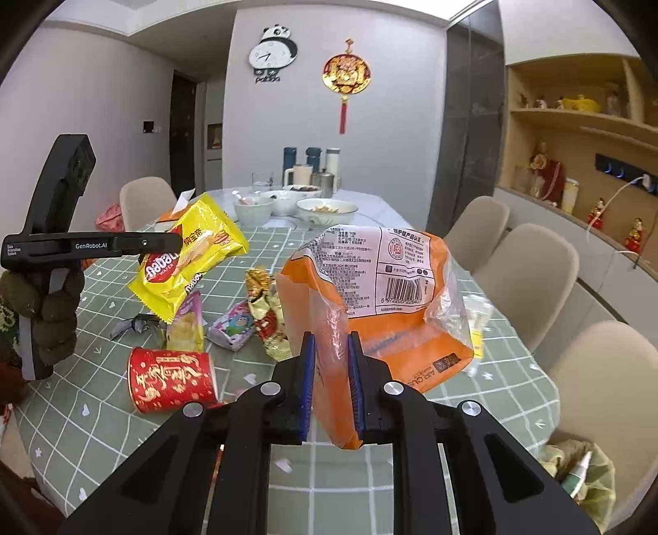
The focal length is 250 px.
Operator: How far off is the small purple packet near 232,327 from whoever took this picture, in centimetres?
Robot: Maybe 29.8 centimeters.
Operator: closer one? the gold crinkled wrapper near 263,296 / the beige chairs near 531,280
Robot: Should be the gold crinkled wrapper.
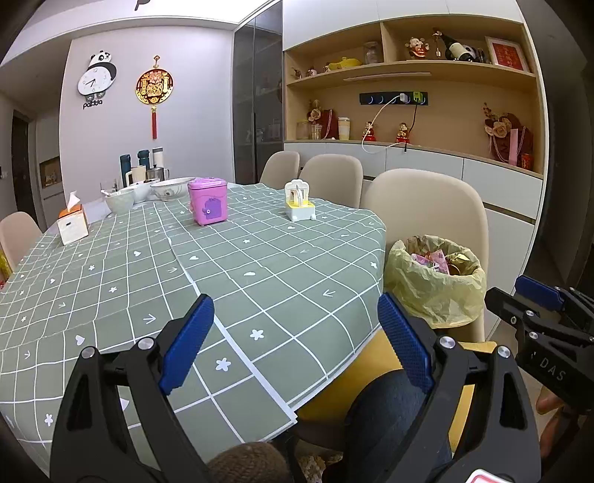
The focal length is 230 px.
Operator: How far off is the green checked tablecloth near 223,268 from whoever took this picture, in centimetres?
Robot: Maybe 30.5 centimeters.
Operator: closer one? the pink box near 208,201 / the pale yellow bag near 434,282
Robot: Should be the pale yellow bag.
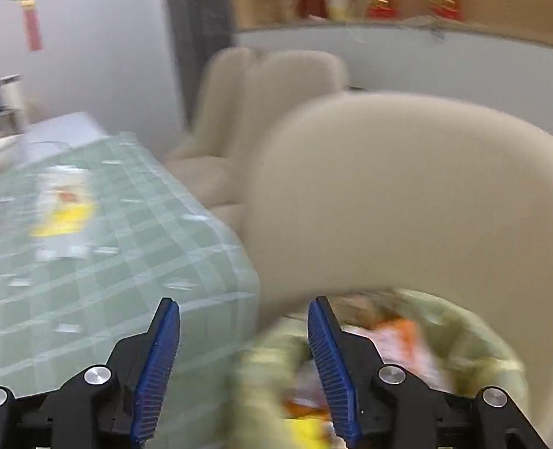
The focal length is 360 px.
Operator: How far off is the yellow-green bag near 467,355 from whoever took this picture, in centimetres?
Robot: Maybe 27.6 centimeters.
Operator: closer one? the spot at pixel 398,382 / the white-and-yellow toy near 64,215
Robot: Should be the spot at pixel 398,382.
